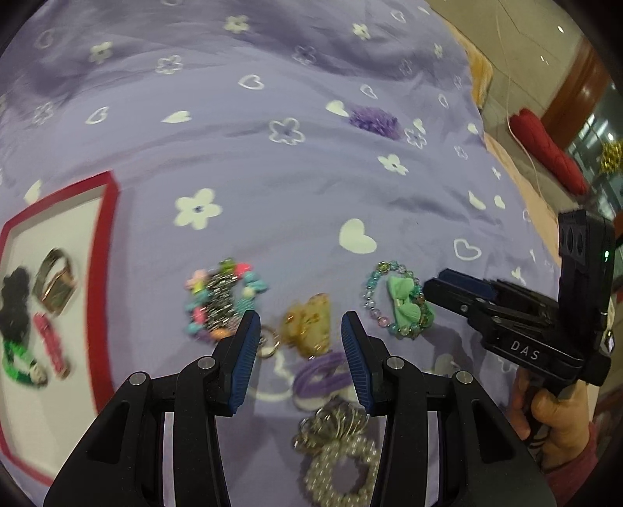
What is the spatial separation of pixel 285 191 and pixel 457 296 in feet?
0.57

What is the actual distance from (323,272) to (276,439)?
0.13 metres

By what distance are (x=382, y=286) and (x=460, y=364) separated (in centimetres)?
10.2

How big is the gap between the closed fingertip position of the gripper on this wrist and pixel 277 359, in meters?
0.04

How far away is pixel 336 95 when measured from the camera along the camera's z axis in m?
0.34

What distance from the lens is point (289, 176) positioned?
0.23 metres

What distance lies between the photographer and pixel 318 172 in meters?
0.24

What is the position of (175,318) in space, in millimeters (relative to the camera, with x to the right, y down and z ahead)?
(-89, 44, 152)

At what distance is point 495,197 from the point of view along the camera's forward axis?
0.41 metres

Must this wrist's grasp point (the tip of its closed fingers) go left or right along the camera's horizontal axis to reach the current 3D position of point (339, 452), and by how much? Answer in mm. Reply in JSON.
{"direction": "right", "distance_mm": 25}

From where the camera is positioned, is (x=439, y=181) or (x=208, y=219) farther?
(x=439, y=181)

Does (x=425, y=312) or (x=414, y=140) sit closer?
(x=425, y=312)

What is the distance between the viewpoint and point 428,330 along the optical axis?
179mm

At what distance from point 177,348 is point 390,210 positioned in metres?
0.24

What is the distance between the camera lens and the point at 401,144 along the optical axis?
0.30 m

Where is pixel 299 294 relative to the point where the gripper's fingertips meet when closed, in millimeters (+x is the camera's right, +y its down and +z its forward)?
(-1, -6, 50)

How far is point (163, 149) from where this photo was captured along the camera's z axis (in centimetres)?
21.6

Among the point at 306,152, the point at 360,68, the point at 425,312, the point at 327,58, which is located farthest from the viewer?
the point at 360,68

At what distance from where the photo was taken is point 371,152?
28.6 centimetres

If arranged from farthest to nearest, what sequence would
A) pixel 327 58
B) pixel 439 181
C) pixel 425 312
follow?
pixel 327 58 → pixel 439 181 → pixel 425 312

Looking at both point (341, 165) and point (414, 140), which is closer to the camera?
point (341, 165)

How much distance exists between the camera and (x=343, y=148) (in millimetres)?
273

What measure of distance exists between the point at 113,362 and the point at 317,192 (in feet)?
0.77

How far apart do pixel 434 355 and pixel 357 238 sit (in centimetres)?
12.7

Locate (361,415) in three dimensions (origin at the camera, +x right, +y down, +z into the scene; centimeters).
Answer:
(4.1, 10.6, 13.1)

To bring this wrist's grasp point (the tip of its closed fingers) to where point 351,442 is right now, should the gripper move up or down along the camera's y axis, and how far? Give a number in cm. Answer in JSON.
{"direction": "down", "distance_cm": 8.3}

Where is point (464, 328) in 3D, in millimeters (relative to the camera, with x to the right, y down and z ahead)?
(151, 66, 176)
